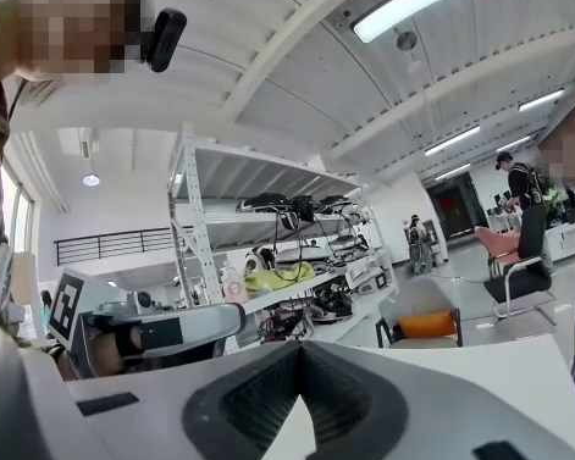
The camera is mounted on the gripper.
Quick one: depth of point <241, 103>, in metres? 1.612 m
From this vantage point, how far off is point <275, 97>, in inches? 72.8 in
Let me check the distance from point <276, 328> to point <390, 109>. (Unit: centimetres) 318.2 cm
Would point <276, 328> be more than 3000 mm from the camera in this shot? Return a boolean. false
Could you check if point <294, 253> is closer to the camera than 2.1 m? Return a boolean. true
